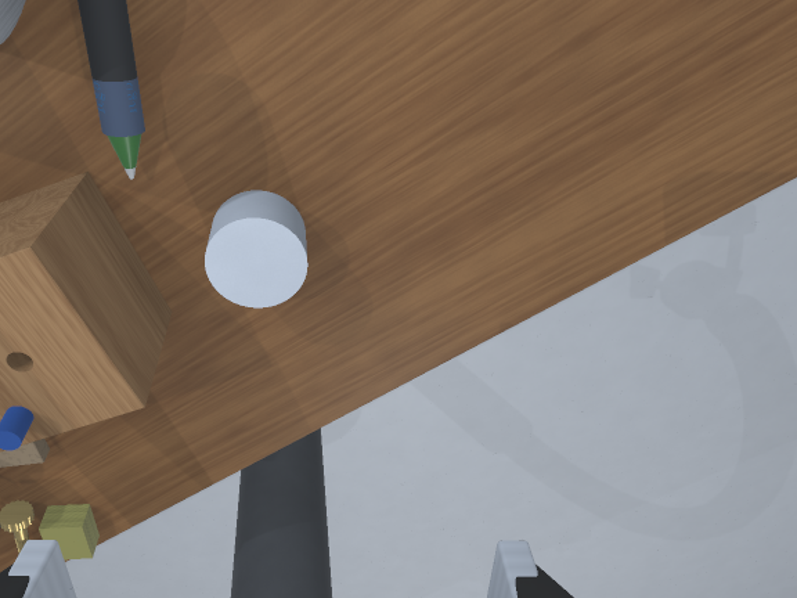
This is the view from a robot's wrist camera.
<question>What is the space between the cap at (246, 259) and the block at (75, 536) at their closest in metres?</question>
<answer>0.202</answer>
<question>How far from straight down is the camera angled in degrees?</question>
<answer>33</answer>
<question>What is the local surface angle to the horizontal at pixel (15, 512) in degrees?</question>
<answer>90</answer>
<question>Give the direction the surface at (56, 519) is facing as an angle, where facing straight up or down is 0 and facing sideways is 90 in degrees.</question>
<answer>90</answer>
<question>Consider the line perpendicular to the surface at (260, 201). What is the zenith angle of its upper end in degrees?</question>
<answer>90</answer>
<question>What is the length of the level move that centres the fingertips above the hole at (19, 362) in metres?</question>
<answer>0.119</answer>
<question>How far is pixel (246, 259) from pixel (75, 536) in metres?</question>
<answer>0.236</answer>
